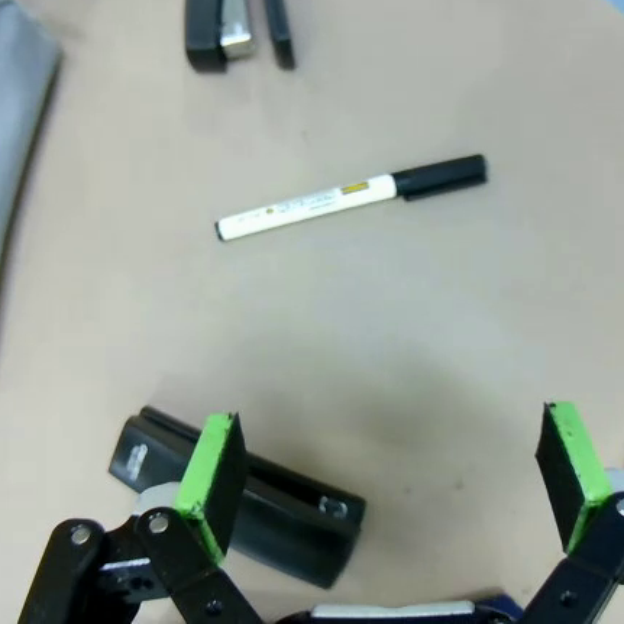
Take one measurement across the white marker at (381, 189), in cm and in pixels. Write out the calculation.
Real size: about 13.6 cm
Edges: (217, 226), (485, 167)
Size in pixels = sqrt((485 - 217)^2 + (226 - 167)^2) = 274 px
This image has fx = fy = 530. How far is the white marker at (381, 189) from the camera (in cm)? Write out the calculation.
Distance from the camera = focal length * real size / size in pixels = 530 * 13.6 / 274 = 26.3 cm
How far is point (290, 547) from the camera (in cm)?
19.1
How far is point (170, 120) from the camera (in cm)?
25.1
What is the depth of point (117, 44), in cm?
25.2
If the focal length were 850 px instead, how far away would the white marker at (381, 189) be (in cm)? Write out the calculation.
Distance from the camera = focal length * real size / size in pixels = 850 * 13.6 / 274 = 42.2 cm
